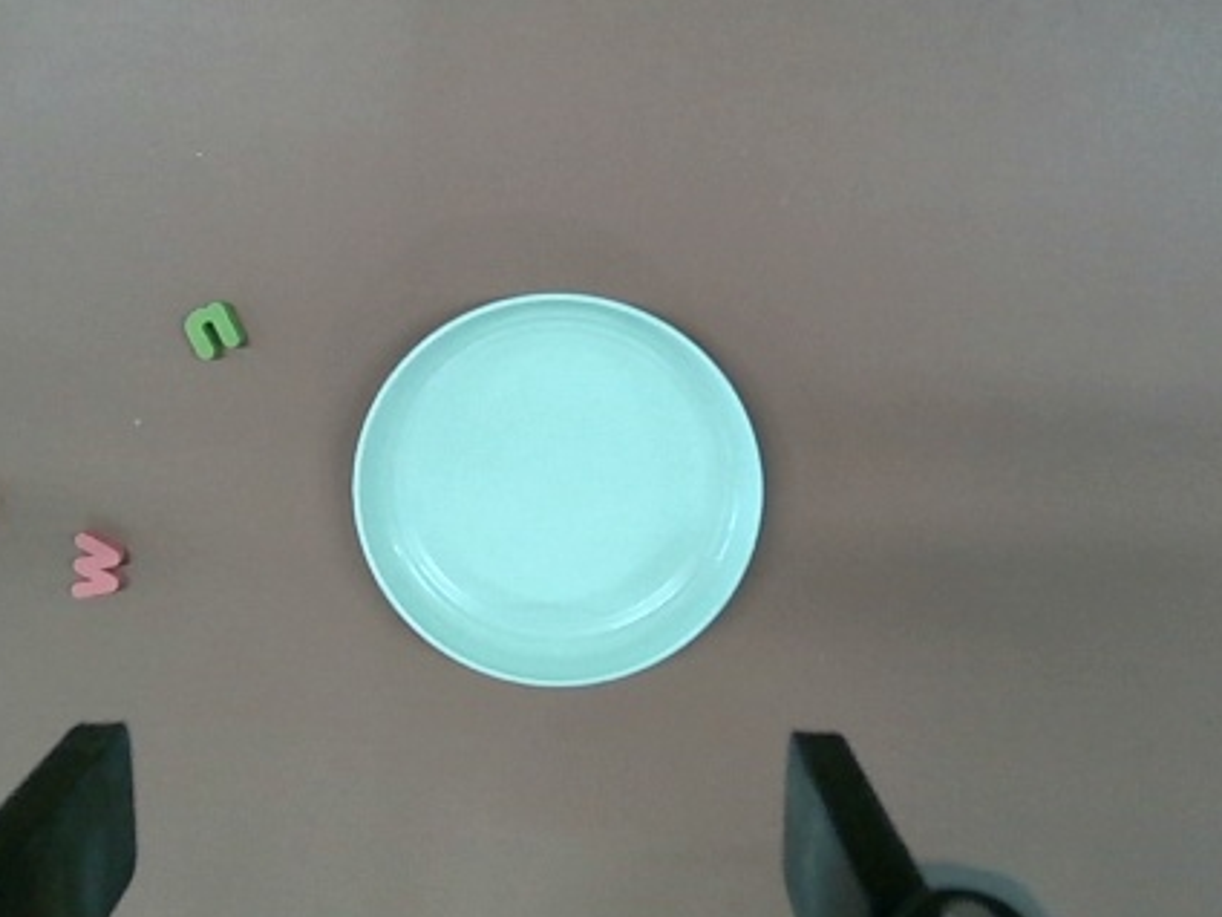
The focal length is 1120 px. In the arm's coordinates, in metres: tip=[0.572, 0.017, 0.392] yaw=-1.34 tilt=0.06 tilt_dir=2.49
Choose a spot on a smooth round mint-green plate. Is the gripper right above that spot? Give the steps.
Smooth round mint-green plate: at (557, 488)
Going straight down, the gripper lands at: (548, 351)
Gap right in the picture: about 0.004 m
Gap up in the picture: about -0.070 m
Picture right, in the arm's axes = (cos(yaw), sin(yaw)) = (cos(-1.34), sin(-1.34)) = (0.229, -0.973)
Picture up, in the arm's axes = (-sin(yaw), cos(yaw)) = (0.973, 0.229)
Move = gap right * picture right + gap up * picture up = 0.004 * (0.229, -0.973) + (-0.070) * (0.973, 0.229) = (-0.067, -0.020) m
Target = tip + move = (0.572, 0.017) + (-0.067, -0.020) = (0.505, -0.003) m
Length of the move = sqrt((-0.067)^2 + (-0.020)^2) = 0.070 m
Lined up (within 0.02 m)? 0.070 >= 0.02, so no
